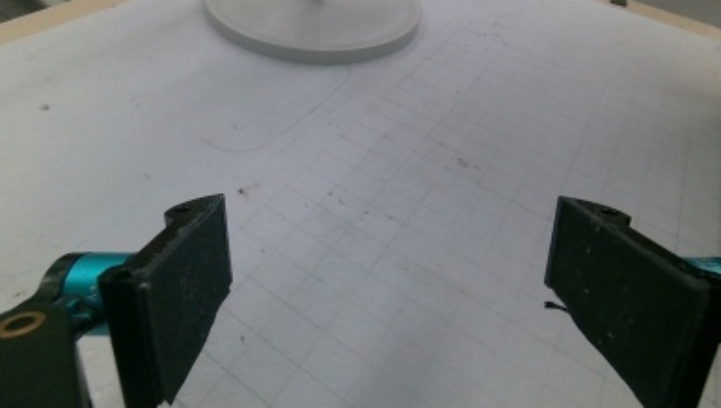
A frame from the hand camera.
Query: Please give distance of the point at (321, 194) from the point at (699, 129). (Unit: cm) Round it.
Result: 33 centimetres
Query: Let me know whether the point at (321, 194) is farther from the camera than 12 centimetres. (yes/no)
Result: yes
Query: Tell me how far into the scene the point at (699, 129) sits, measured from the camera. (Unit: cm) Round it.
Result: 34 centimetres
